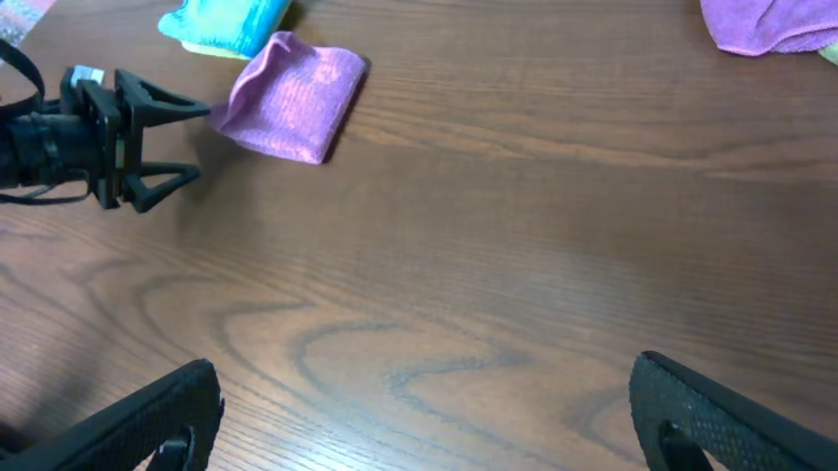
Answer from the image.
Give me the range from the camera to the purple cloth at [280, 115].
46.1 cm
I'm curious how wide the purple cloth at [280, 115] is.
11.6 cm
